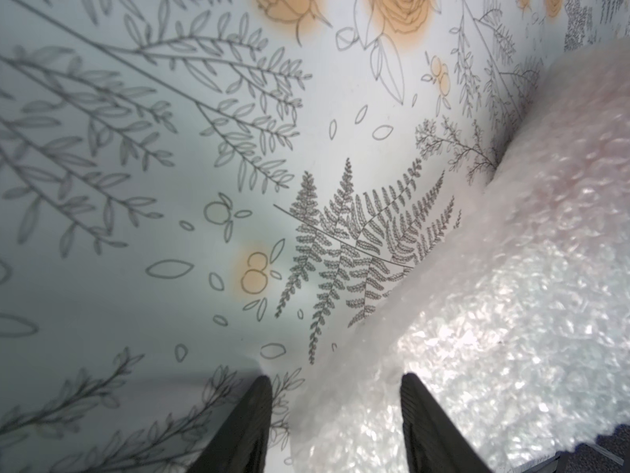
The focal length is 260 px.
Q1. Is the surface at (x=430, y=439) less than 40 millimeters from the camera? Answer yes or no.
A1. No

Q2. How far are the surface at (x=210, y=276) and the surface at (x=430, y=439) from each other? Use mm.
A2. Approximately 72 millimeters

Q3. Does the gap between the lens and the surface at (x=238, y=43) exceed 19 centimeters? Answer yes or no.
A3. No

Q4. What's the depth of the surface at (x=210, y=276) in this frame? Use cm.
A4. Approximately 8.2 centimeters

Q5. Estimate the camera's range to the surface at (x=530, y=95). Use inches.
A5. Approximately 7.2 inches

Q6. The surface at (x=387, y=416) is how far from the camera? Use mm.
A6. Approximately 109 millimeters

